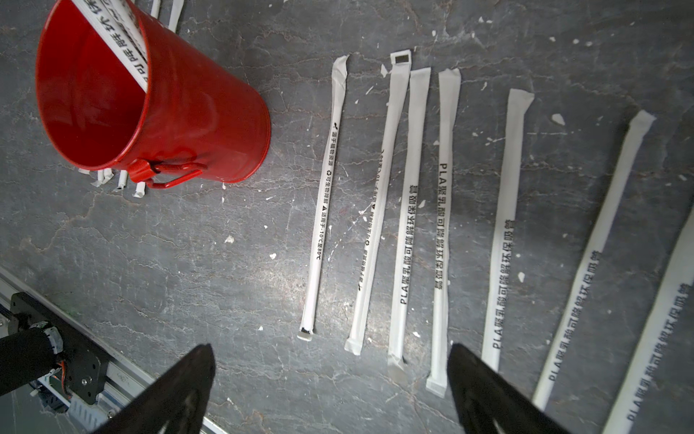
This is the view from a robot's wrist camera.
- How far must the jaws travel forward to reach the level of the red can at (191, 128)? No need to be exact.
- 96 mm
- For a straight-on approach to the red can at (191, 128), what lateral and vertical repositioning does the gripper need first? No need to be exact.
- 91 mm left, 66 mm up
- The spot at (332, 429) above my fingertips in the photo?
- no
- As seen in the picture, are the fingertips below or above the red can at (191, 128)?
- below
